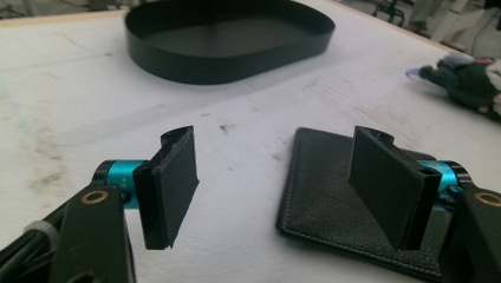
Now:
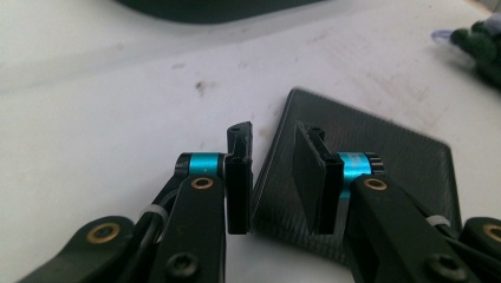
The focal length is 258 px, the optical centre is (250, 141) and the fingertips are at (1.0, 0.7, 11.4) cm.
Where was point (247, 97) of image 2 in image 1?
[261, 132]
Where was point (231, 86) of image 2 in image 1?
[247, 126]
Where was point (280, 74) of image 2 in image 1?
[284, 114]
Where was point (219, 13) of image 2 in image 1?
[230, 75]
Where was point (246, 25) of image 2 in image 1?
[252, 81]
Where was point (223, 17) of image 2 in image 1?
[234, 77]
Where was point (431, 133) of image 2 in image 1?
[417, 148]
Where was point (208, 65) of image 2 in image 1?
[228, 112]
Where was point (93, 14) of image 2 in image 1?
[138, 85]
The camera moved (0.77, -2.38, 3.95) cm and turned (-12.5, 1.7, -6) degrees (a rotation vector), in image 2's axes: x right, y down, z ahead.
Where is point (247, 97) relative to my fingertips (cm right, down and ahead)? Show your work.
Same point in image 1: (261, 132)
Lens distortion: small
Without the rotation = (261, 132) rotated by (12.5, -1.7, 6) degrees = (257, 75)
Shift in y = 75 - 97 = -22 px
Pixels from centre = 75 - 141 = -66 px
Depth = (focal length · move down - pixels from centre · move ahead) / shift = (258 · (-2.38) - (-66) · 3.95) / (-22) = (-614.04 - (-260.7)) / (-22) = -353.34 / (-22) = 16.1 cm
Right of the camera = (x - centre x) · depth / focal length = (247 - 250) · 16.1 / 258 = -0.2 cm
Down from the camera = (y - centre y) · depth / focal length = (97 - 141) · 16.1 / 258 = -2.7 cm
Offset = (right, down, depth) - fingertips = (-0.2, -2.7, 16.1) - (1.0, 0.7, 11.4) = (-1.2, -3.4, 4.7) cm
Between the fingers? no
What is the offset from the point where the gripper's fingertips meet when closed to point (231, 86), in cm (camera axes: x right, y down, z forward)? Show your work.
Same point in image 1: (247, 126)
Lens distortion: small
Without the rotation = (247, 126) rotated by (12.5, -1.7, 6) degrees = (244, 67)
Shift in y = 67 - 86 = -19 px
Pixels from centre = 67 - 141 = -74 px
Depth = (focal length · move down - pixels from centre · move ahead) / shift = (258 · (-2.38) - (-74) · 3.95) / (-19) = (-614.04 - (-292.3)) / (-19) = -321.74 / (-19) = 16.9 cm
Right of the camera = (x - centre x) · depth / focal length = (231 - 250) · 16.9 / 258 = -1.2 cm
Down from the camera = (y - centre y) · depth / focal length = (86 - 141) · 16.9 / 258 = -3.6 cm
Offset = (right, down, depth) - fingertips = (-1.2, -3.6, 16.9) - (1.0, 0.7, 11.4) = (-2.2, -4.3, 5.5) cm
Between the fingers? no
